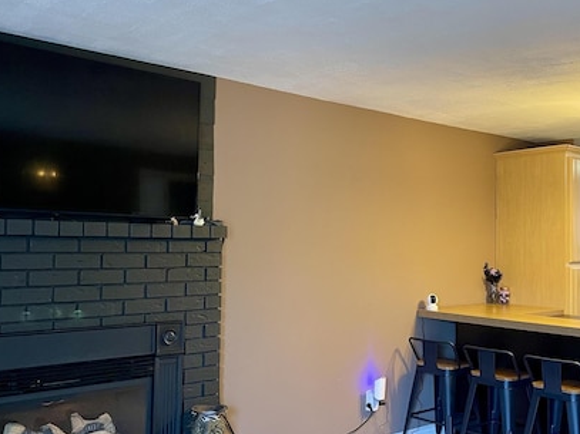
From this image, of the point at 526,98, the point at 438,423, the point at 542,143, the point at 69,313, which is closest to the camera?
the point at 69,313

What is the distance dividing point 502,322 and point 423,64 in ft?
5.91

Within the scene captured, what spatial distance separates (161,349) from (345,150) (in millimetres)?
1738

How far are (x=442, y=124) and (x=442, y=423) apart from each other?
219 centimetres

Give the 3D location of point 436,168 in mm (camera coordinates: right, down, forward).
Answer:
(1086, -358, 4813)

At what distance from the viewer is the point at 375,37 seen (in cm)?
286

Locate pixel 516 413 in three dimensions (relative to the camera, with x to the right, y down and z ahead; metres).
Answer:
(1.51, 1.31, 4.27)

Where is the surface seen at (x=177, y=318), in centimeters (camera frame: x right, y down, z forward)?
(-58, 52, 346)

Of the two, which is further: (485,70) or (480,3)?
(485,70)

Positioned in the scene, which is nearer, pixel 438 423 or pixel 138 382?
pixel 138 382

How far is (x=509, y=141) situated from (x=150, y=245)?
3.32 meters

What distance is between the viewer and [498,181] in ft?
17.3

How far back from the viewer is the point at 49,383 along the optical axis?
304 centimetres

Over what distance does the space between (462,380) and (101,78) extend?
3.14 metres

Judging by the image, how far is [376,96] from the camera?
398 cm

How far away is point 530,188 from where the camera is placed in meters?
5.03

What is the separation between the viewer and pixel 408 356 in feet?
15.1

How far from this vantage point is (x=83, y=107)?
3.17 metres

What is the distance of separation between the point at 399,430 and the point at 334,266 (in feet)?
4.32

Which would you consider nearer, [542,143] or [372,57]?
[372,57]

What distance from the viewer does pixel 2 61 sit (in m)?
2.97

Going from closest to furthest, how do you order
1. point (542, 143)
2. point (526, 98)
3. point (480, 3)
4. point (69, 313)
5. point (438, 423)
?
point (480, 3) < point (69, 313) < point (526, 98) < point (438, 423) < point (542, 143)

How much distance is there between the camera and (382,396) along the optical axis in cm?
438
